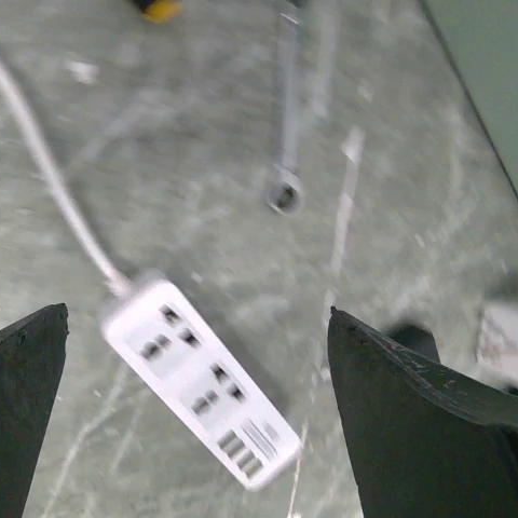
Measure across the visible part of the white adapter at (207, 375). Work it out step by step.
Physical size ~ 4.8 cm
Edges: (171, 409), (231, 354)
Size in pixels = sqrt((231 - 171)**2 + (409 - 354)**2) = 81 px
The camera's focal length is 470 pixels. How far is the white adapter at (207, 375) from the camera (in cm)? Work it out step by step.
Distance from the camera = focal length * physical size / size in pixels = 470 * 4.8 / 81 = 27.9 cm
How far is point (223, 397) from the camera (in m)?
0.286
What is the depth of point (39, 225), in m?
0.260
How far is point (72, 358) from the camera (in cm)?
28.2
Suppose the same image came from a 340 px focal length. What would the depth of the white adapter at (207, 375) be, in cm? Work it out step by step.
Distance from the camera = focal length * physical size / size in pixels = 340 * 4.8 / 81 = 20.1 cm
